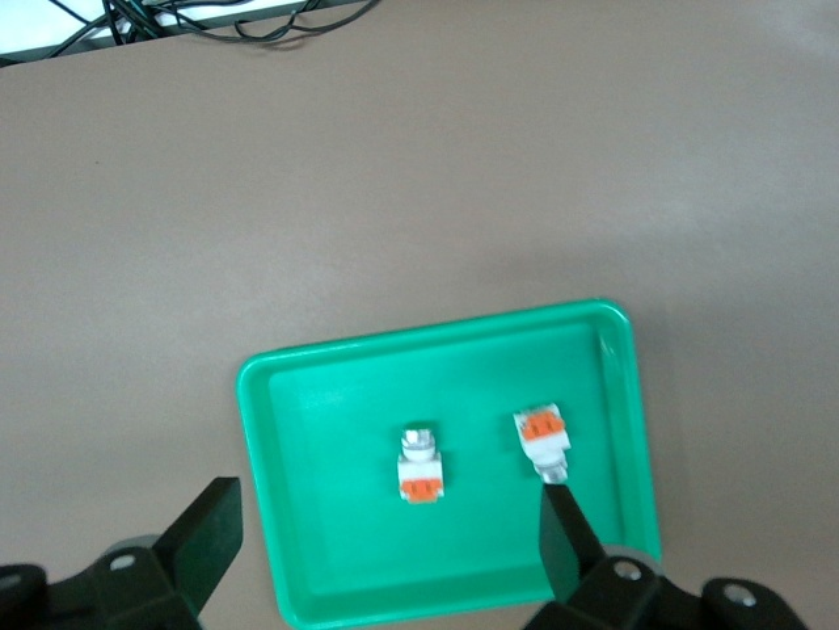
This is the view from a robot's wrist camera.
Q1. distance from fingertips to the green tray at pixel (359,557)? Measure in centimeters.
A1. 33.8 cm

